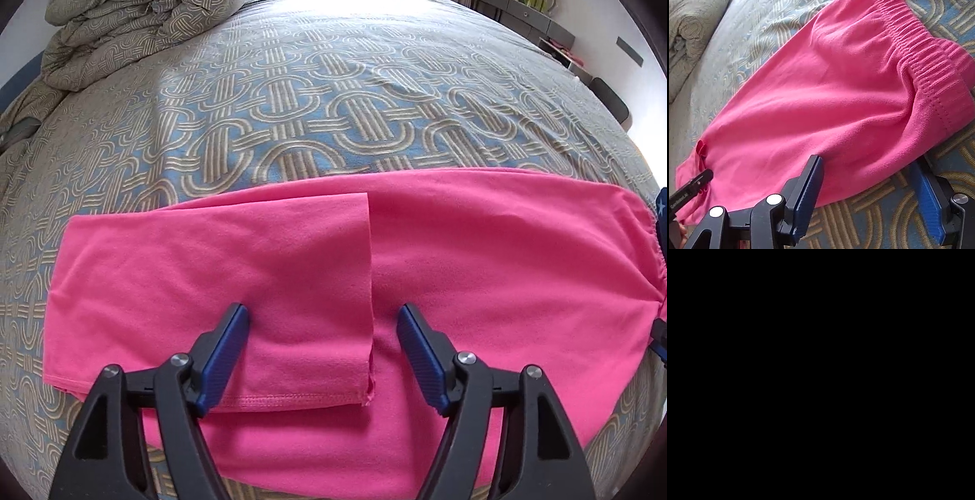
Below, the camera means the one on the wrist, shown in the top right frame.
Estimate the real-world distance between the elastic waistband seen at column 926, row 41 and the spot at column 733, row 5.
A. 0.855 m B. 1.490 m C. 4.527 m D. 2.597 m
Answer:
A.
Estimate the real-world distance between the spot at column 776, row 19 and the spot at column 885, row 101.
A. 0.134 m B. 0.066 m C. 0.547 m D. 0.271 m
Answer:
D.
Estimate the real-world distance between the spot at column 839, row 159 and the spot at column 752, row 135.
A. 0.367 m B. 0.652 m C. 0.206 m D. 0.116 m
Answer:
D.
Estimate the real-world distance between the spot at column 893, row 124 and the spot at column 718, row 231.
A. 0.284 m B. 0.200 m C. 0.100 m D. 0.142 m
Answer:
C.
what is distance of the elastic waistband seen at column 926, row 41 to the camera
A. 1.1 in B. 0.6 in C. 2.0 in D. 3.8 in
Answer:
D.
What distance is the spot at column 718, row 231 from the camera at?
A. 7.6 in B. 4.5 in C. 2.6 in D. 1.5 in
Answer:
C.
